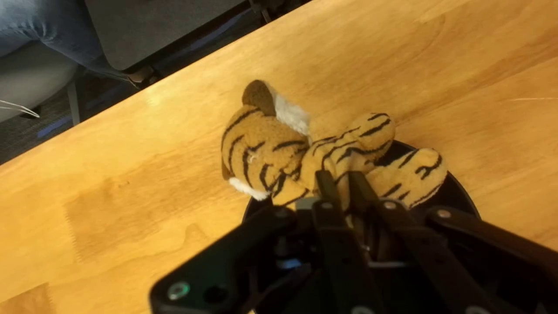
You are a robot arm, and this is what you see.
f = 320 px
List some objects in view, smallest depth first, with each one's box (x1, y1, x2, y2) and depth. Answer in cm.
- black bowl: [243, 140, 480, 221]; 22.2 cm
- gray chair: [0, 43, 80, 125]; 79.5 cm

